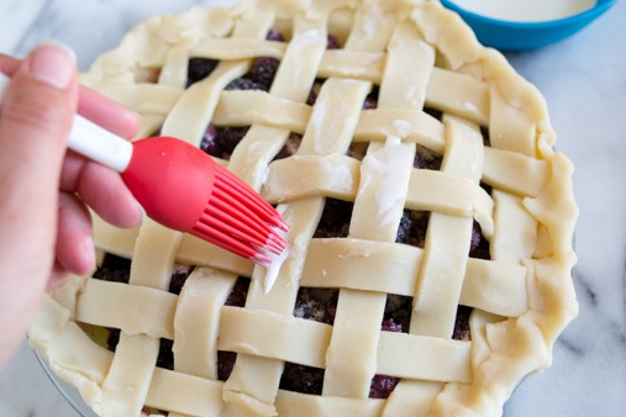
Does the red brush head seen at (203, 199) stretch wider than 5 centimetres? (Y/N)
N
What would a ruler say the red brush head seen at (203, 199) is, lengthwise? Give it in cm. Just the number.
6.8
